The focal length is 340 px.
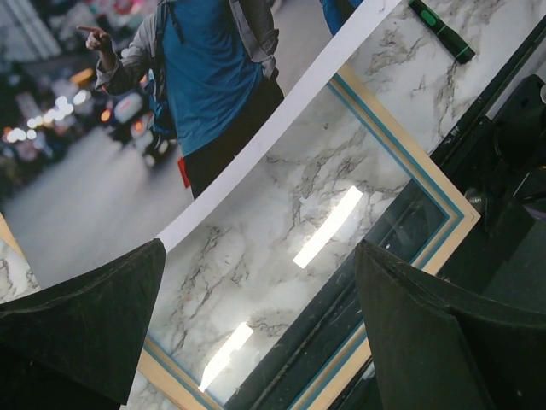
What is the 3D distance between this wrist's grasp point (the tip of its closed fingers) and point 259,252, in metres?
0.174

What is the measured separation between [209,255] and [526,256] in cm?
36.1

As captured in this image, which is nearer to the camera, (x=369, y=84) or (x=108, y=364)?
(x=108, y=364)

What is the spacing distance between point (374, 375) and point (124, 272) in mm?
302

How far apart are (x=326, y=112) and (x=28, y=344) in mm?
331

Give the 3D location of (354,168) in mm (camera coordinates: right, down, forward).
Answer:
(83, -42, 351)

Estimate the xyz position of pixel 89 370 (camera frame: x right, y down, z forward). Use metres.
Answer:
(-0.049, 0.042, 0.086)

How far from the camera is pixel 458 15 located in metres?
0.403

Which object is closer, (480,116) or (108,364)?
(108,364)

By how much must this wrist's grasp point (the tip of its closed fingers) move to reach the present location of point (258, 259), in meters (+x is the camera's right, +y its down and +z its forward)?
(-0.010, 0.029, 0.171)

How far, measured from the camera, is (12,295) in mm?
274

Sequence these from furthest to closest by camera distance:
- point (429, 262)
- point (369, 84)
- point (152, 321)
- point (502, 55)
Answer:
point (502, 55) → point (369, 84) → point (429, 262) → point (152, 321)

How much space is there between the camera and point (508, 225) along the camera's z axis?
38.2 cm

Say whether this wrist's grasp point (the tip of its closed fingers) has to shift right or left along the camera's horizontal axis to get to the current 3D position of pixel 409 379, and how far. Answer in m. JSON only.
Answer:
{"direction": "right", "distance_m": 0.043}

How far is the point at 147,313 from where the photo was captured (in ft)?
0.415

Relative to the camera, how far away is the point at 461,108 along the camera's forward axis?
389 millimetres

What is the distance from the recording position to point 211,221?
316 millimetres

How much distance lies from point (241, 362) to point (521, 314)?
27.8cm

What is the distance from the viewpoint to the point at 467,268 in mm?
364

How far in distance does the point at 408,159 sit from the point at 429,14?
17.8cm

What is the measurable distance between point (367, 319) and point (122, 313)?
0.289 ft

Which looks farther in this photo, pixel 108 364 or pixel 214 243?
pixel 214 243

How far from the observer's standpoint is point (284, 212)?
0.330 metres

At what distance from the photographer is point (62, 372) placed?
7.6 centimetres

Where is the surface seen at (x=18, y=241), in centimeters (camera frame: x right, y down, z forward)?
(-21.4, 2.7, 27.4)

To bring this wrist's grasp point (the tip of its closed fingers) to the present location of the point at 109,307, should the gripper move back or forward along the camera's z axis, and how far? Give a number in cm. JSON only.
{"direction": "back", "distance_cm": 5.2}

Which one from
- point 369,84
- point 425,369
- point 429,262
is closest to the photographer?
point 425,369
